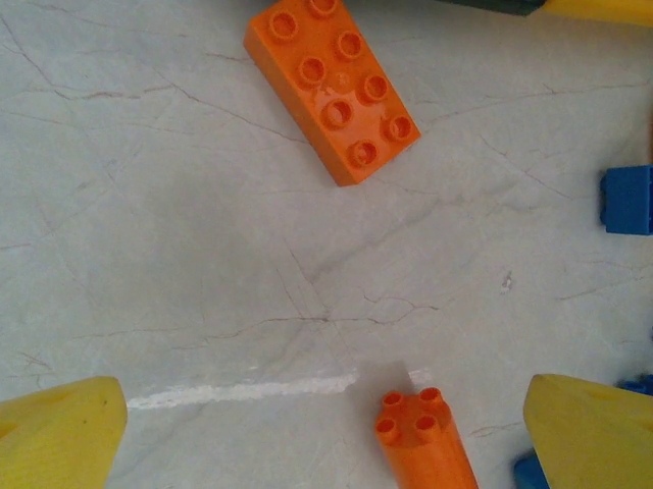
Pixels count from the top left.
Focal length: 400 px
<question>Compare the small orange brick located at x=423, y=439 and the blue brick located at x=624, y=200: which is nearer the fingertips?</question>
<answer>The small orange brick.</answer>
<question>Where does the oblong orange brick located at x=332, y=86 sit relative to the end effector, in its frame, along all three axes?</question>
<answer>Right: 0.1 inches, up: 2.4 inches, forward: 3.0 inches.</answer>
